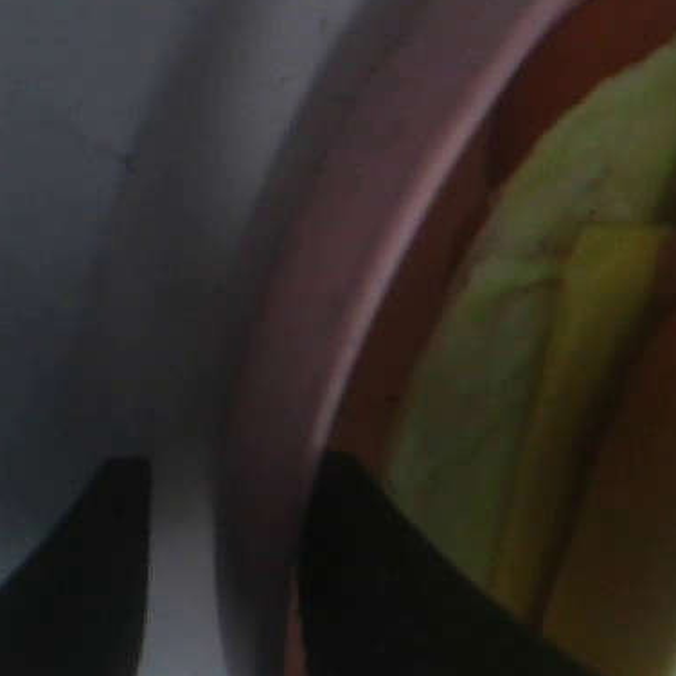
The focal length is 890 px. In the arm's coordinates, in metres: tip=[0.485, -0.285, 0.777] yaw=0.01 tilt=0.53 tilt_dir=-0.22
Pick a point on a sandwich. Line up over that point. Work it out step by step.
Sandwich: at (515, 376)
Going straight down, the gripper lands at: (180, 465)
Gap right in the image ≈ 0.030 m
Gap up in the image ≈ 0.023 m
Image right, in the arm's axes = (cos(yaw), sin(yaw)) = (cos(0.01), sin(0.01)) = (1.000, 0.010)
Image up, in the arm's axes = (-sin(yaw), cos(yaw)) = (-0.010, 1.000)
Move = gap right × image right + gap up × image up = 0.030 × (1.000, 0.010) + 0.023 × (-0.010, 1.000) = (0.030, 0.023) m
Goal = tip + move = (0.485, -0.285) + (0.030, 0.023) = (0.515, -0.262) m
Length of the move = √(0.030² + 0.023²) = 0.038 m
Already lined up (within 0.02 m)? 0.038 ≥ 0.02, so no
